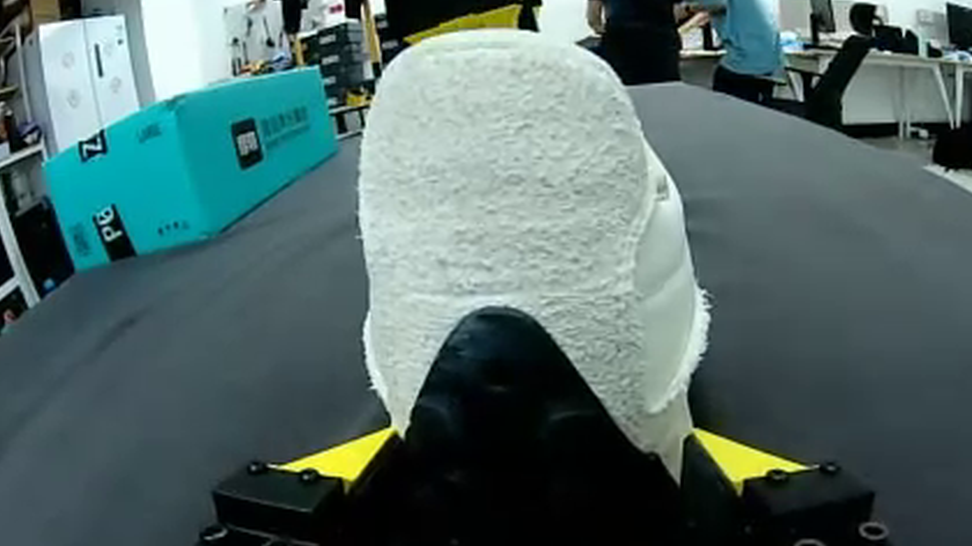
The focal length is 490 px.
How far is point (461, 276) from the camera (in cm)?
8.6
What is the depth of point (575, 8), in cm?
294.1
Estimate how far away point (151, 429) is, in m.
0.160
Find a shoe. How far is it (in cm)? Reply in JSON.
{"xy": [526, 207], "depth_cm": 8.4}
